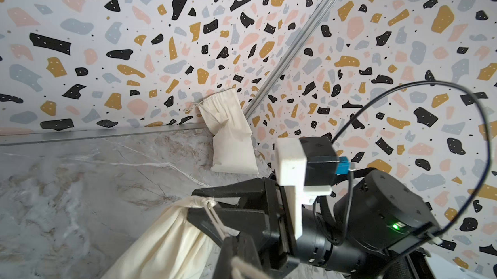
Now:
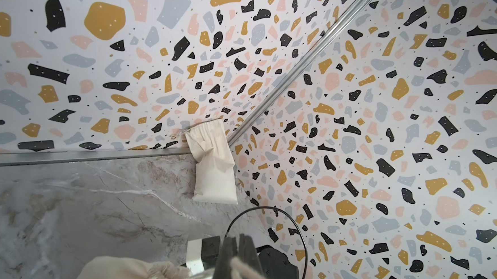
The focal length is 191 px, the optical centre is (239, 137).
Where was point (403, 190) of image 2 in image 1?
[449, 140]
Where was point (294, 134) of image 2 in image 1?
[314, 96]
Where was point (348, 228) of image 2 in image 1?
hidden
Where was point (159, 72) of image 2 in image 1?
[161, 35]
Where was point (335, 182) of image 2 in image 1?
[364, 142]
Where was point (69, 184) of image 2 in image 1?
[91, 158]
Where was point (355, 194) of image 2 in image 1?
[389, 152]
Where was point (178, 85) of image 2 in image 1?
[183, 51]
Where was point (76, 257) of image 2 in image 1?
[104, 223]
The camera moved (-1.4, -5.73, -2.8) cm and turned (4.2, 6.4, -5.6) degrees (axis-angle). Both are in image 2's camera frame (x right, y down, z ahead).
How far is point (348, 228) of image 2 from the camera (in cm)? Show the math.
Match in image 1: hidden, so can't triangulate
Depth ≈ 69.5 cm
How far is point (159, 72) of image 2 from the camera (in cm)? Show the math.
Match in image 1: (161, 35)
Lens distortion: small, but non-square pixels can throw off triangulation
Depth ≈ 44.6 cm
